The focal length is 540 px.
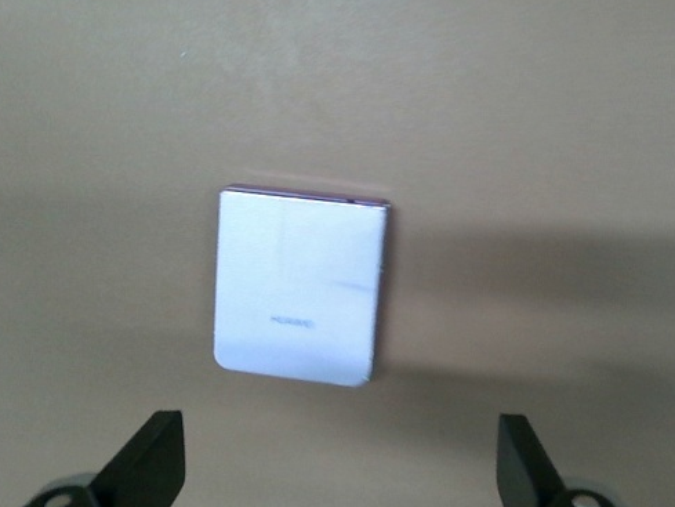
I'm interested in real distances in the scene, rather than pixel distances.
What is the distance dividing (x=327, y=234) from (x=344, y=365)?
6.0 centimetres

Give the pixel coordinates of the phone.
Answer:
[304, 285]

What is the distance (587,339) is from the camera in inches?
9.30

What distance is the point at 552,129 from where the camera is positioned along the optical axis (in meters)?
0.222

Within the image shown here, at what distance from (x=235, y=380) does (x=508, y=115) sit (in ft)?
0.605

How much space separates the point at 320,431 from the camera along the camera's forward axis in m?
0.274

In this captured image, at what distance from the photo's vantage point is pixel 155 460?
13.7 cm

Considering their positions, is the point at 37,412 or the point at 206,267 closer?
the point at 206,267

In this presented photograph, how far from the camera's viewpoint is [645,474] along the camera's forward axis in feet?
0.796

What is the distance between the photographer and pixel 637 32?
0.207 metres

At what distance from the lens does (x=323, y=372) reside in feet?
0.803

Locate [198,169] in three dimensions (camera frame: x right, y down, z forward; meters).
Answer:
(-0.066, -0.040, 0.260)

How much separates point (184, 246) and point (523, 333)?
16.8 centimetres

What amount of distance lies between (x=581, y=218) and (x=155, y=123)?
0.202 m

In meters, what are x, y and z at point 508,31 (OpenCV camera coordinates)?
(0.073, -0.095, 0.218)

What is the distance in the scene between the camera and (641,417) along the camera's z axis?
0.238 m

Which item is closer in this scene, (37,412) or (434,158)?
(434,158)

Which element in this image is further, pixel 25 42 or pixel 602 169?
pixel 25 42
